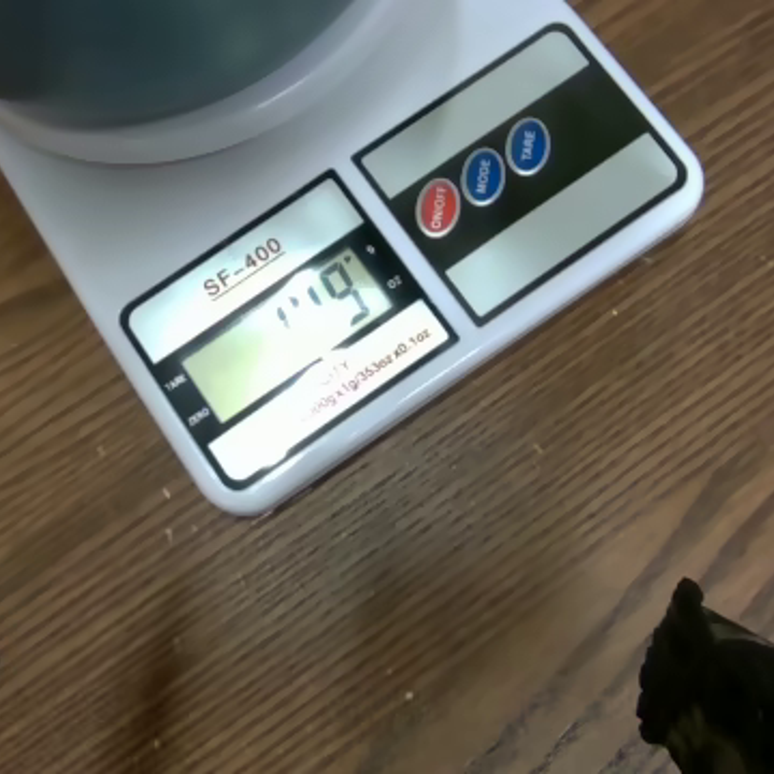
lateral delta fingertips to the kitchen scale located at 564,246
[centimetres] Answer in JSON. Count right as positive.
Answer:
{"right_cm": 6.0}
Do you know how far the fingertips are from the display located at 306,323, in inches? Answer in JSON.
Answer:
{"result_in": 3.7}
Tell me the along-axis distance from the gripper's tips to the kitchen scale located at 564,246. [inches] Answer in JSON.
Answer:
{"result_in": 4.1}
